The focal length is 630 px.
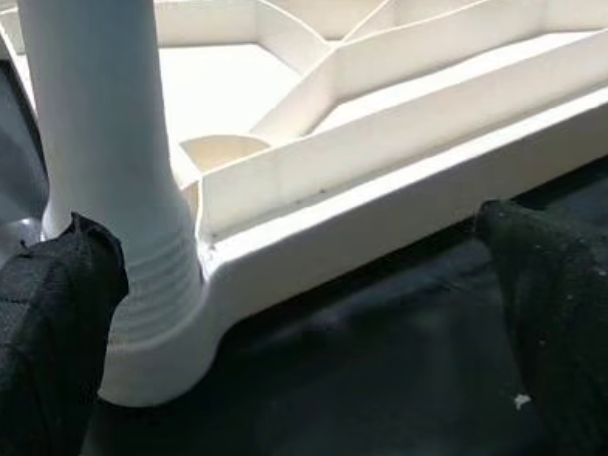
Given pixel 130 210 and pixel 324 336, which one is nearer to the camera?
pixel 130 210

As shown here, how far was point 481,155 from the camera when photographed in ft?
0.807

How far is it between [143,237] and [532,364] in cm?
11.3

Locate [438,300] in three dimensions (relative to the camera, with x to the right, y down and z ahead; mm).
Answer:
(54, 29, 260)

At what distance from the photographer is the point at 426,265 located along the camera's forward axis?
273 mm

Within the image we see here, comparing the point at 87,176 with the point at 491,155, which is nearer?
the point at 87,176

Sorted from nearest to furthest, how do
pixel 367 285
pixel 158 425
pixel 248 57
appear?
pixel 158 425, pixel 367 285, pixel 248 57

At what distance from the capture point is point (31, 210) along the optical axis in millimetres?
316

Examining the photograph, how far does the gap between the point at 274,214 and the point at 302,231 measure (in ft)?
0.087

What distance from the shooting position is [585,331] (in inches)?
3.11

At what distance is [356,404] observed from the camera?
0.227 m

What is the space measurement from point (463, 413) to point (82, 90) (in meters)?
0.163

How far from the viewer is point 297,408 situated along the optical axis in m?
0.226

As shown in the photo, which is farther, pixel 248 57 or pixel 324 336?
pixel 248 57

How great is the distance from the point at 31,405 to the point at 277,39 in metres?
0.357

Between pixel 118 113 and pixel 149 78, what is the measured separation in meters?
0.012

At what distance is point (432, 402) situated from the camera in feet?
0.744

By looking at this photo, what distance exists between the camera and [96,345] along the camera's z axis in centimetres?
9.1

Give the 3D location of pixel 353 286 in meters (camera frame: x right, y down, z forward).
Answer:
(0.020, 0.024, 0.267)

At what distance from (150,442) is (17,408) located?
16.2cm

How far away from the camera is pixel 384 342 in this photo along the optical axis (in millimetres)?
246

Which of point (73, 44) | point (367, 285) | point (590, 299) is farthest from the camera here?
point (367, 285)

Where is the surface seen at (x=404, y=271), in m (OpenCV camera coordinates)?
(0.042, 0.018, 0.272)
